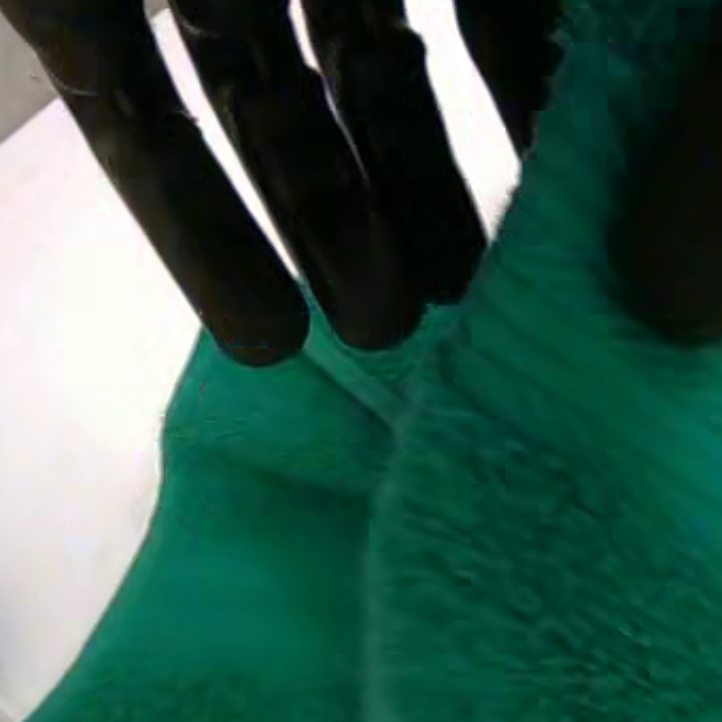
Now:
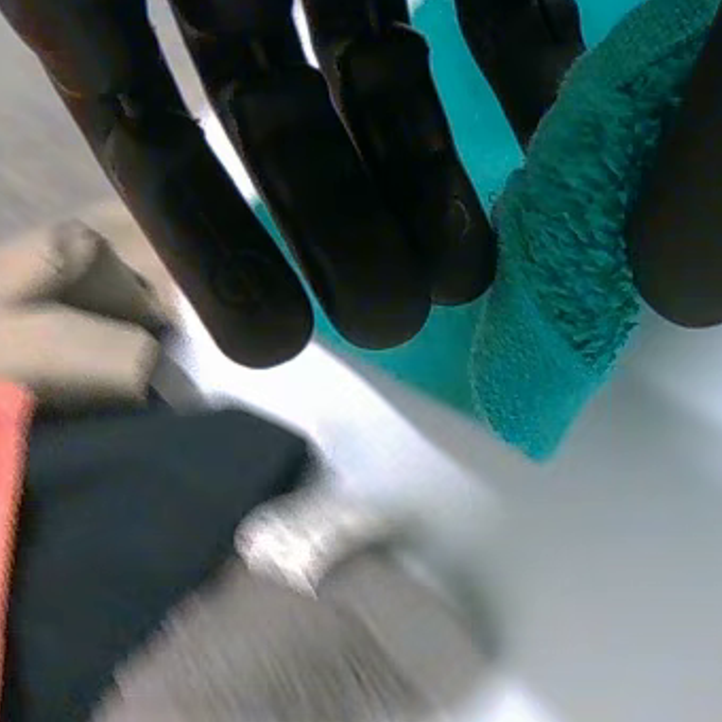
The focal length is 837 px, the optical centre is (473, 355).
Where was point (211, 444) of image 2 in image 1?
out of view
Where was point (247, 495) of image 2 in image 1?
out of view
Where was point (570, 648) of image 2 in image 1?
out of view
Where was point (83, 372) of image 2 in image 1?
out of view
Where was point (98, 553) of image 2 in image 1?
out of view
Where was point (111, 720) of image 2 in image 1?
out of view
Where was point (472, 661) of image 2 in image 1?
out of view
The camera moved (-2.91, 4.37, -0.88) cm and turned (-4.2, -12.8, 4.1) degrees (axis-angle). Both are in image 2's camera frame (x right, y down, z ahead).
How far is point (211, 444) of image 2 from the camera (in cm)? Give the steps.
Match in image 1: out of view, so can't triangulate
Depth by eye ~ 26.7 cm
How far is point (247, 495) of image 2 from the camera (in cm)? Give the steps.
Match in image 1: out of view, so can't triangulate
Depth by eye ~ 26.0 cm
